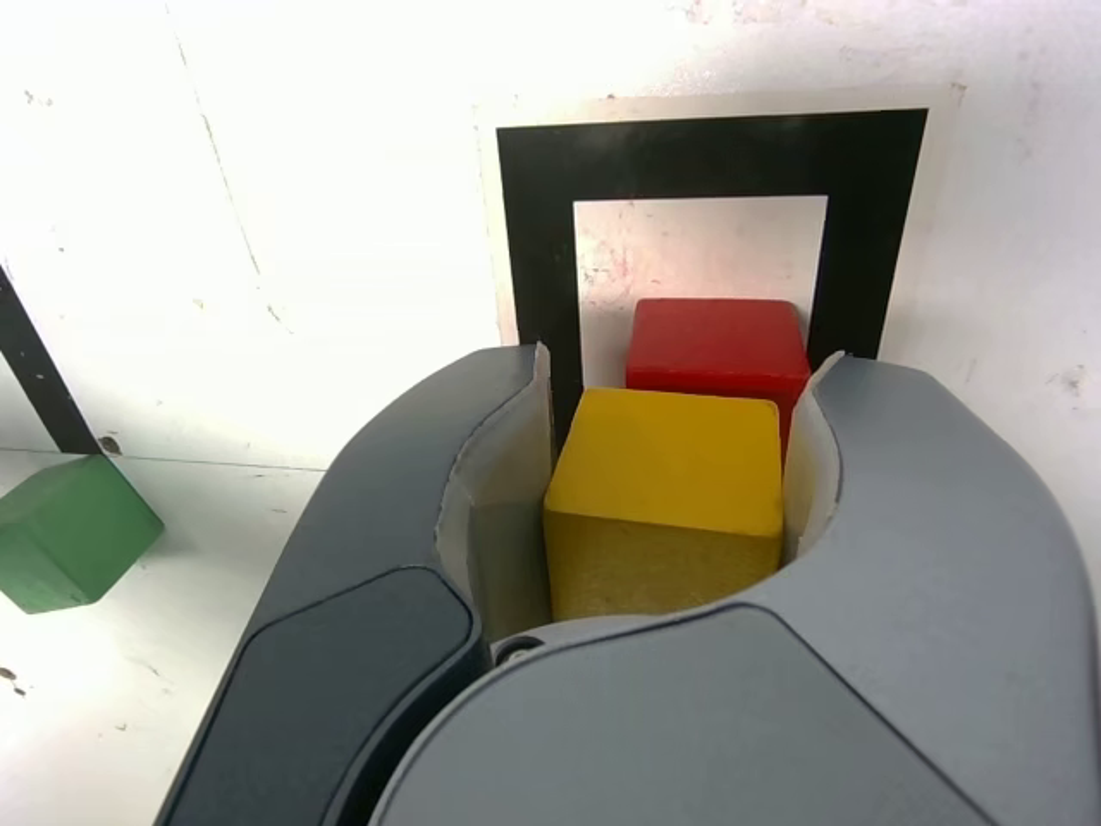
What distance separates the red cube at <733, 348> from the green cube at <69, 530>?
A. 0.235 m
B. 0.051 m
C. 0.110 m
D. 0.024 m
A
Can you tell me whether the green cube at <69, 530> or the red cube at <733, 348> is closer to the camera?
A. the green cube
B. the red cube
B
